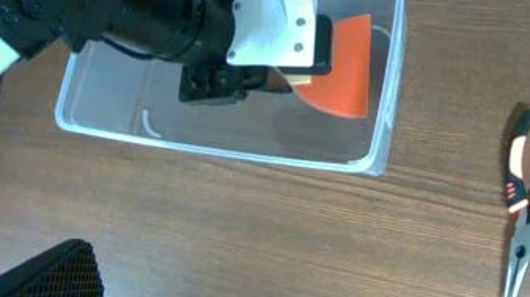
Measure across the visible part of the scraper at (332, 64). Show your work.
Actual span ≈ 8.6 cm
Edges: (330, 114), (335, 23)
Span in pixels = √((335 − 330)² + (114 − 23)²) = 91 px
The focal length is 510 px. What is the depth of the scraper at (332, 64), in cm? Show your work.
Distance = focal length × actual span / span in pixels = 510 × 8.6 / 91 = 48.2 cm
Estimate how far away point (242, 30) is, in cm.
39.9
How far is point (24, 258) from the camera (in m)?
0.553
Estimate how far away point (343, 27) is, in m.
0.476
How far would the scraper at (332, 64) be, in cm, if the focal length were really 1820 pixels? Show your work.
Distance = focal length × actual span / span in pixels = 1820 × 8.6 / 91 = 172.0 cm
